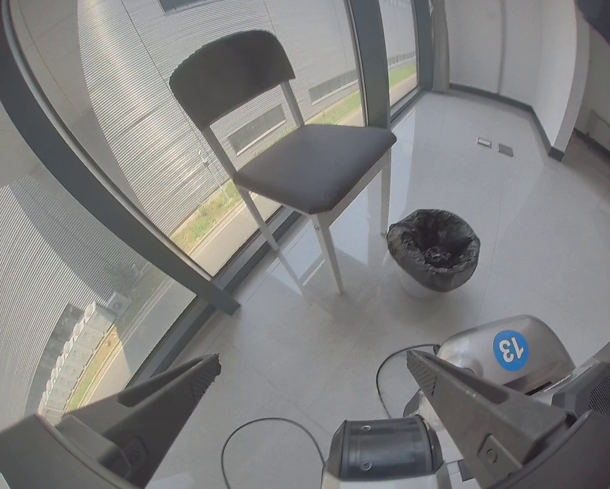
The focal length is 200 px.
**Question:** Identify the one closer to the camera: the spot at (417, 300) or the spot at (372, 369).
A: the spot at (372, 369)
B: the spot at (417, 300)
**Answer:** A

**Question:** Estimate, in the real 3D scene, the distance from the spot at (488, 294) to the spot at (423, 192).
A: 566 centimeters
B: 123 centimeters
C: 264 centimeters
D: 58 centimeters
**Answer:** D

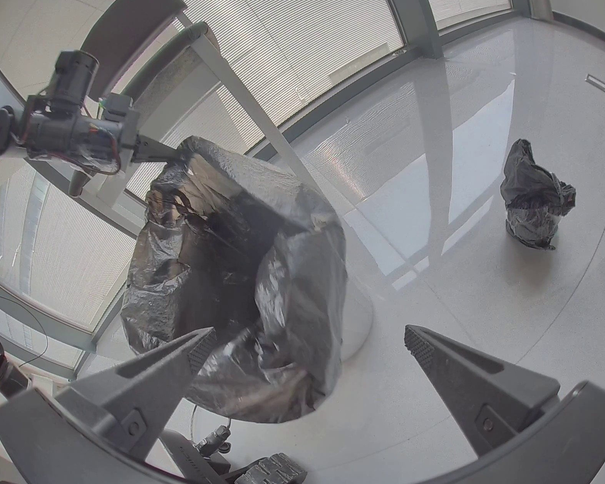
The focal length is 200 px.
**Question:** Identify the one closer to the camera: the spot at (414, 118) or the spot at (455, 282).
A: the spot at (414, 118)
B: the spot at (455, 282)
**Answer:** B

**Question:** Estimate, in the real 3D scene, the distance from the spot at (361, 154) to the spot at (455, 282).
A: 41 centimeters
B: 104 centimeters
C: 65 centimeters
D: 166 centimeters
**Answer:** A

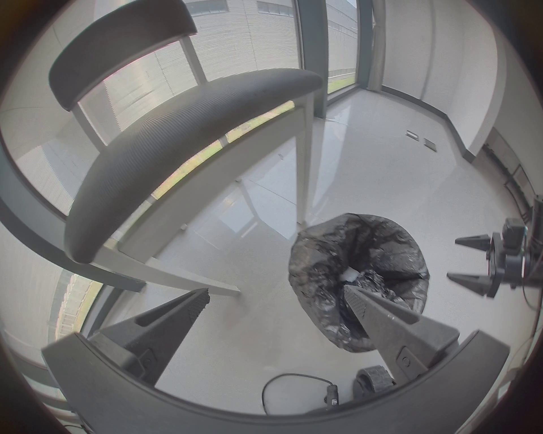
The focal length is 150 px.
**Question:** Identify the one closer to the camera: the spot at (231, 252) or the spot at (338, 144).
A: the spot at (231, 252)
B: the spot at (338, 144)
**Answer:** A

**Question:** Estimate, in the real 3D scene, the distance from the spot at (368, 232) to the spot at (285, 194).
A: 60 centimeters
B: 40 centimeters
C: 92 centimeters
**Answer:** B

